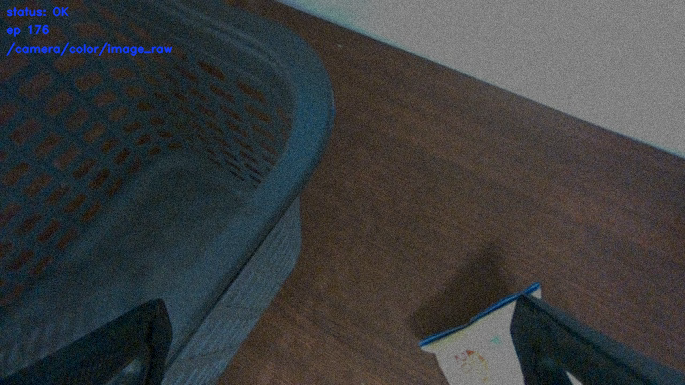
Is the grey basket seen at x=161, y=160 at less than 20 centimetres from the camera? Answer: No
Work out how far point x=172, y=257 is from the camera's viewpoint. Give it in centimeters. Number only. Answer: 40.4
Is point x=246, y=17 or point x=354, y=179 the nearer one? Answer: point x=246, y=17
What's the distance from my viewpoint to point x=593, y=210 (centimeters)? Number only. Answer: 44.3
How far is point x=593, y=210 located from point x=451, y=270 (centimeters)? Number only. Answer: 20.5
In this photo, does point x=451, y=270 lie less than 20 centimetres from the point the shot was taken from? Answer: No
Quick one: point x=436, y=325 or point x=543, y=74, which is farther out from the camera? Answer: point x=543, y=74
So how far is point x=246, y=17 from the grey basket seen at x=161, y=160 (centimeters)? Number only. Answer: 31.8
